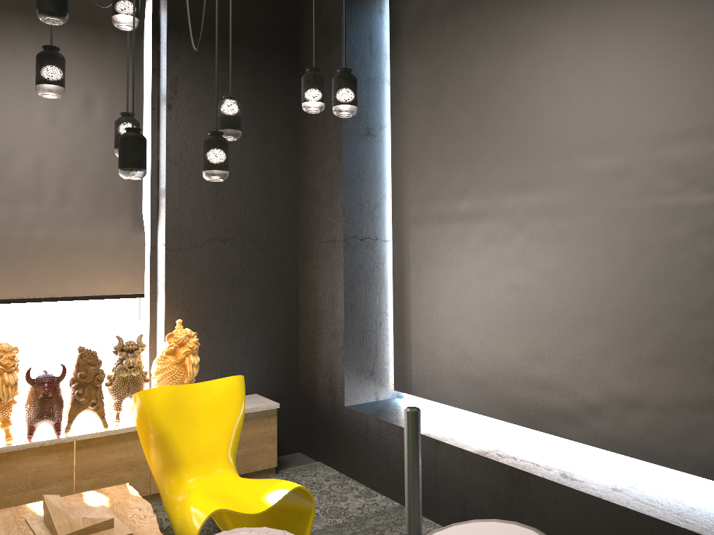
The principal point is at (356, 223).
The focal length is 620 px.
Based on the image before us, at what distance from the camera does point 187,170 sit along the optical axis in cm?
463

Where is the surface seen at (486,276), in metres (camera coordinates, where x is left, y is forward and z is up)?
(-0.83, 3.95, -0.35)

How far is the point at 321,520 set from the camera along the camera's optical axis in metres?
3.71

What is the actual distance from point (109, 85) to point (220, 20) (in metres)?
0.99

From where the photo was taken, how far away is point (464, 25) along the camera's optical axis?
4.17 meters

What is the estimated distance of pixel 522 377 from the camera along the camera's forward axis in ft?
12.1

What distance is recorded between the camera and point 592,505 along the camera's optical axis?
2795 mm

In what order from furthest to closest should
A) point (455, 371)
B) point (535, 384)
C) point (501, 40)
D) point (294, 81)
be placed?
point (294, 81) > point (455, 371) > point (501, 40) > point (535, 384)

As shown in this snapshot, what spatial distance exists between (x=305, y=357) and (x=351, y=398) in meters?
0.62

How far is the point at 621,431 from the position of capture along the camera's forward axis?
10.3ft

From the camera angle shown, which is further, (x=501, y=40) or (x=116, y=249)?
(x=116, y=249)

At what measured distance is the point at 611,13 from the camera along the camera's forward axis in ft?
10.7

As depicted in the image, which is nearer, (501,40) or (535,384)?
(535,384)

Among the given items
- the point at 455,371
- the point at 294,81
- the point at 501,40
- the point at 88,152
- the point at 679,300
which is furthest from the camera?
the point at 294,81

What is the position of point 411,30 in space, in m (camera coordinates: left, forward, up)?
(-0.41, 4.64, 1.45)

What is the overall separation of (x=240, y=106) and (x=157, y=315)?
2.12 m

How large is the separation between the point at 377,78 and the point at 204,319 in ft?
7.48

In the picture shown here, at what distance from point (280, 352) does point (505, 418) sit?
1949mm

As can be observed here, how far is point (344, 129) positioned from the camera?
15.2 ft

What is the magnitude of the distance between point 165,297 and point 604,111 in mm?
3178

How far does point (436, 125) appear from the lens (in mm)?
4383

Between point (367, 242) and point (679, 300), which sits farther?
point (367, 242)

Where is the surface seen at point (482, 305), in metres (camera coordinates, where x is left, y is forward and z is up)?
(-0.81, 3.97, -0.53)
